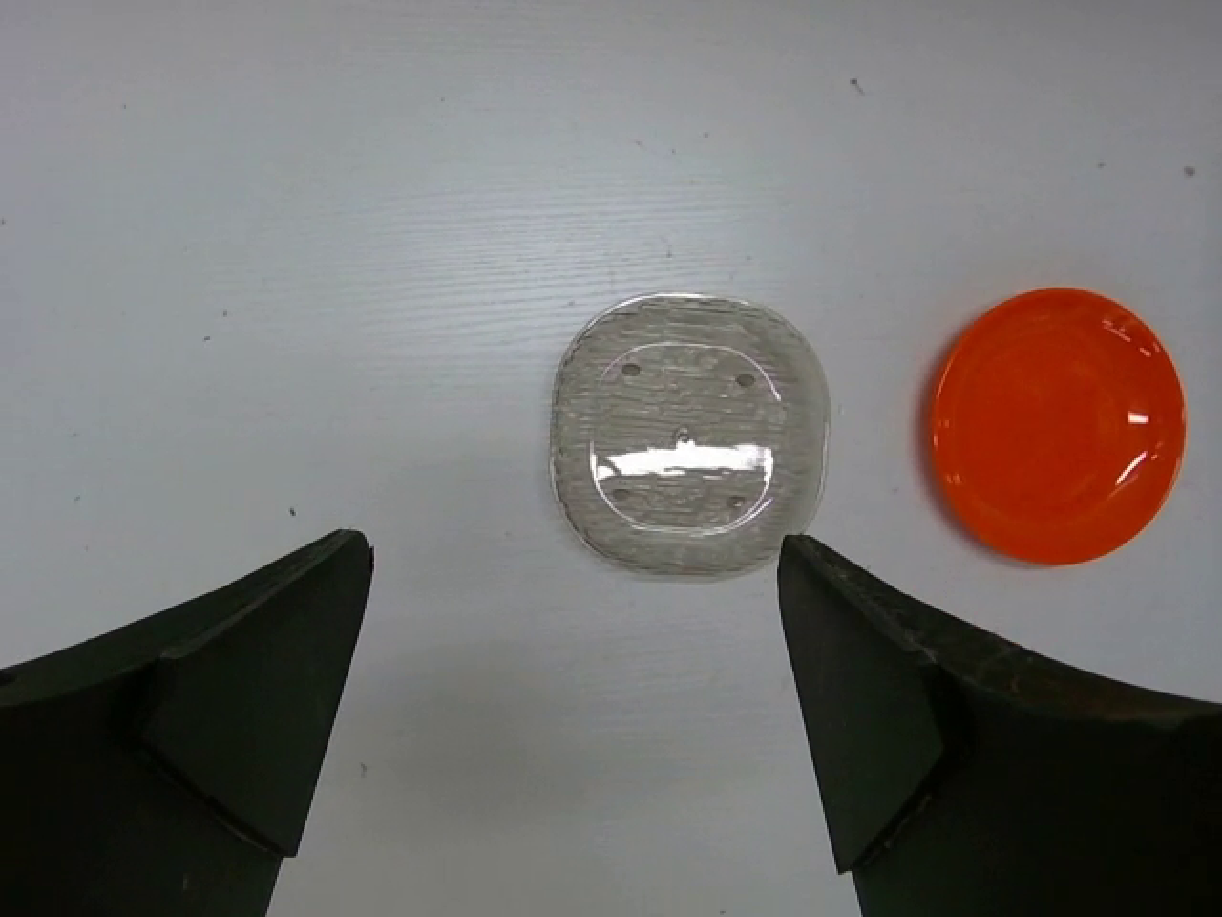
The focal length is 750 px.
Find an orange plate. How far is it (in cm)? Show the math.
Location: (1058, 400)
Edge pixels: (1058, 289), (1058, 562)
Size in pixels = 562 - 289 = 273 px
Physical size ~ 15.0 cm
Depth = focal length * physical size / size in pixels = 750 * 15.0 / 273 = 41.2 cm
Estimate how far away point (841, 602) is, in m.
0.110
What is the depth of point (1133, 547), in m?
0.430
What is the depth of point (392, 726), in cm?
38.8
